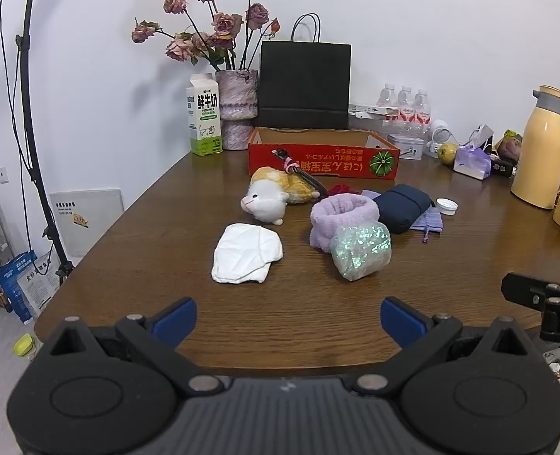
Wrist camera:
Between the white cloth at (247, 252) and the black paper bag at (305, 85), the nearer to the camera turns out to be the white cloth.
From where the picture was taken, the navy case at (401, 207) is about 15.6 in away.
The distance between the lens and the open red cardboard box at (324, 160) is 23.0 in.
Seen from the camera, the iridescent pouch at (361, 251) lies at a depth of 11.0 in.
